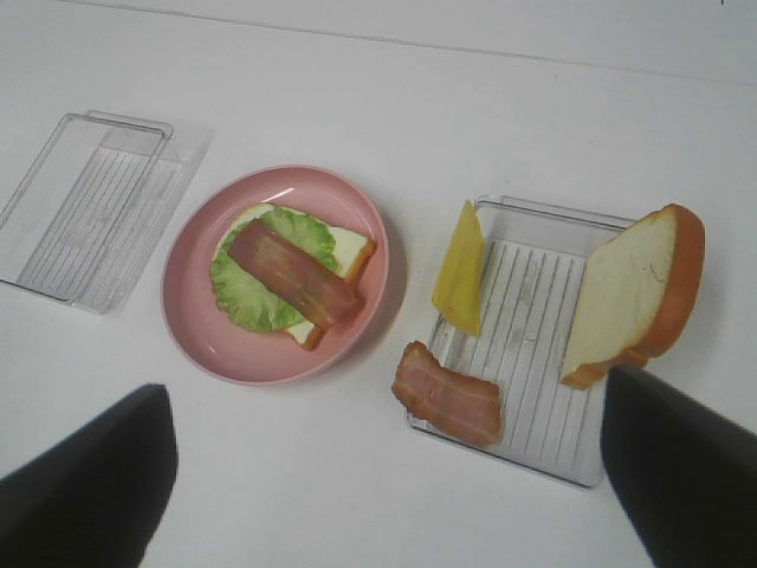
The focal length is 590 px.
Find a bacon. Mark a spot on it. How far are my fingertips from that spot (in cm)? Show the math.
Where the fingertips would meet: at (378, 415), depth ≈ 12.0 cm
Bacon: at (461, 402), depth ≈ 45.0 cm
Ahead = object depth - fingertip depth = 45.0 - 12.0 = 33.0 cm
Right of the fingertips ≈ 6.4 cm
Down from the fingertips ≈ 7.6 cm
Total distance = √(ahead² + right² + down²) = √(33.0² + 6.4² + 7.6²) = 34.5 cm
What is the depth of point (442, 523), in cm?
42.6
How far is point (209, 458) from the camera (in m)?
0.48
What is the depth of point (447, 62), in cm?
60.4
